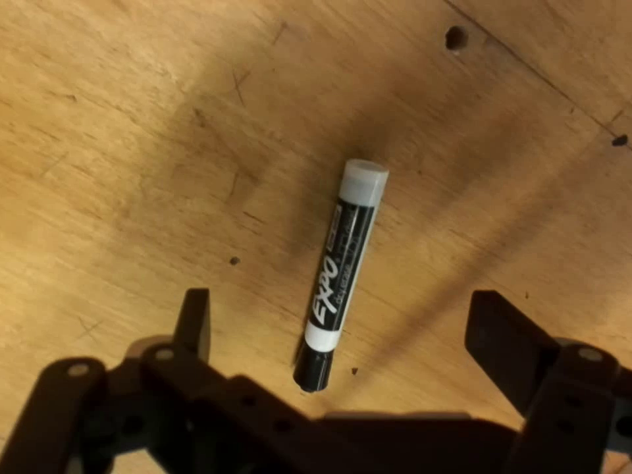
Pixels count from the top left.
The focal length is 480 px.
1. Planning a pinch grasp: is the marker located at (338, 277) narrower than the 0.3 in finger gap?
Nope.
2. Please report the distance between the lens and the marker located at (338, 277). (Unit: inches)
8.3 in.
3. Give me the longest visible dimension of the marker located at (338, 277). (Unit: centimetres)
11.3 cm.
